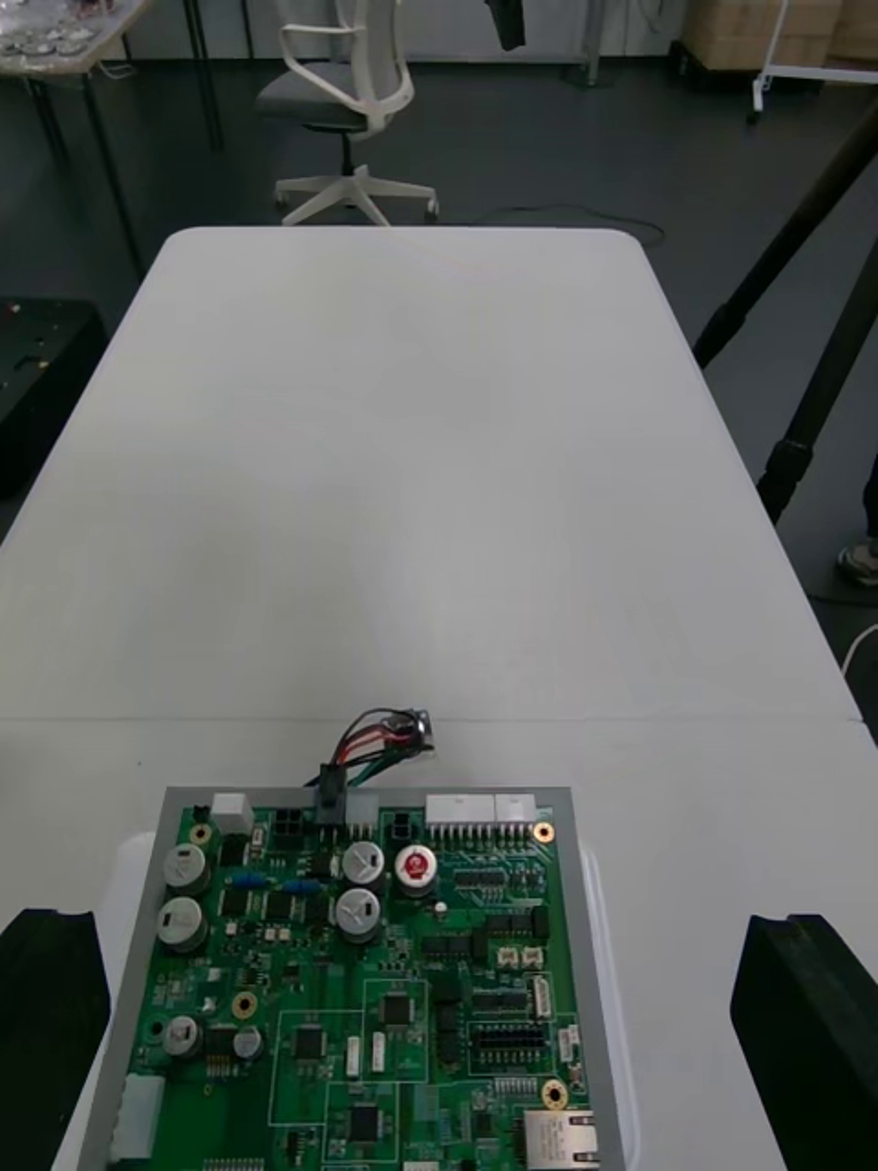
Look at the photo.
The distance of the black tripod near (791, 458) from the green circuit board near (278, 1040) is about 94.2 centimeters.
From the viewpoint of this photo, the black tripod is 96.0 centimeters away.
